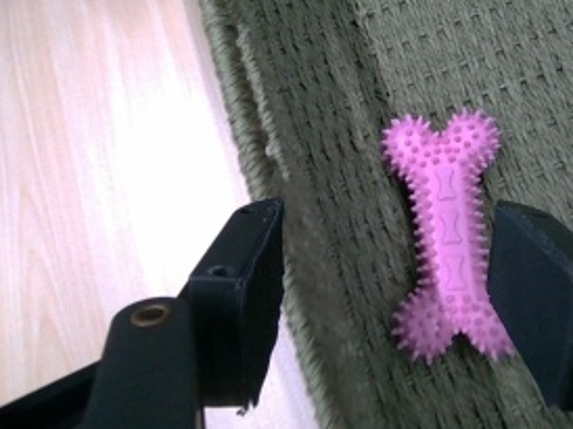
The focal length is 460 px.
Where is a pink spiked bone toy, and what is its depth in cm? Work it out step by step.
Position in the image: (440, 162)
Edge pixels: (439, 132), (453, 337)
Apparent size = sqrt((453 - 439)^2 + (337 - 132)^2) = 205 px
True size ≈ 9.5 cm
Depth = focal length * true size / apparent size = 460 * 9.5 / 205 = 21.3 cm
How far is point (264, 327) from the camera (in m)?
0.082
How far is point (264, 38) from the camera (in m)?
0.278
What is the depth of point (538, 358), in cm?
8.1
